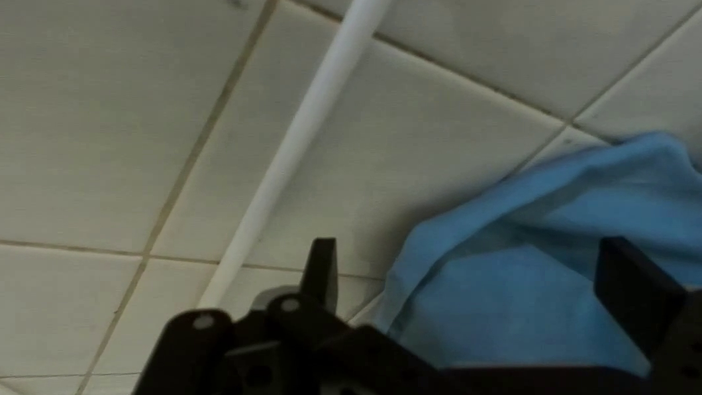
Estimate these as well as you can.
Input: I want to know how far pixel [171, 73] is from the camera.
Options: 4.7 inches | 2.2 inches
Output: 4.7 inches
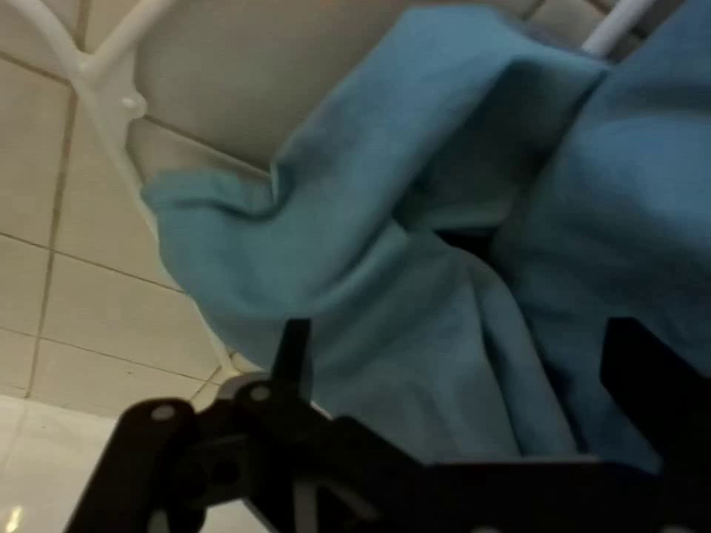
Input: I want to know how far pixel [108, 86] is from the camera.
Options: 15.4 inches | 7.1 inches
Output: 7.1 inches
